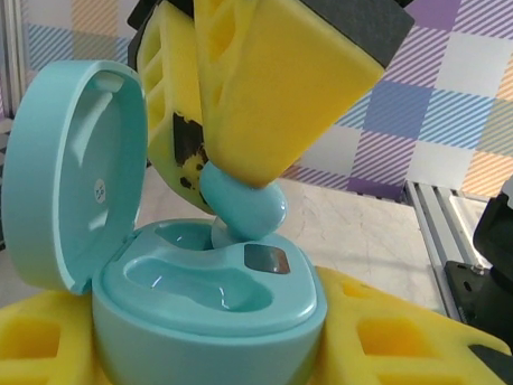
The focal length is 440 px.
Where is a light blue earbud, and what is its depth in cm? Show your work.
Pixel: (243, 200)
Opposite edges: (202, 194), (283, 219)
Span in the image = sqrt((283 - 202)^2 + (219 - 194)^2) = 85 px
Physical span ≈ 1.8 cm
Distance from the camera = focal length * physical span / span in the image = 440 * 1.8 / 85 = 9.3 cm
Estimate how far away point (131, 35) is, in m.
0.77
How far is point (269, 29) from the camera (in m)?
0.08
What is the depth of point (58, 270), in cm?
6.3
